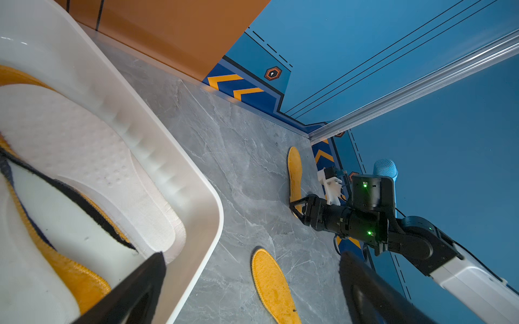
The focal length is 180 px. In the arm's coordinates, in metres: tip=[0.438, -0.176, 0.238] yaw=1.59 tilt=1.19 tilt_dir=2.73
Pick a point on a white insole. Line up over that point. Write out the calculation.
White insole: pixel (56, 135)
Where the gripper would land: (128, 268)
Gap right in the image ≈ -0.114 m
Gap up in the image ≈ 0.113 m
Image right, in the arm's axes = (cos(yaw), sin(yaw)) = (cos(1.59), sin(1.59)) = (-0.019, 1.000)
Image up, in the arm's axes = (-sin(yaw), cos(yaw)) = (-1.000, -0.019)
Move = gap right × image right + gap up × image up = -0.114 × (-0.019, 1.000) + 0.113 × (-1.000, -0.019) = (-0.111, -0.116) m
Target = tip + move = (0.438, -0.176) + (-0.111, -0.116) = (0.327, -0.292) m
Distance to move = √((-0.111)² + (-0.116)²) = 0.161 m
Lined up before the move (within 0.02 m)? 0.161 ≥ 0.02, so no
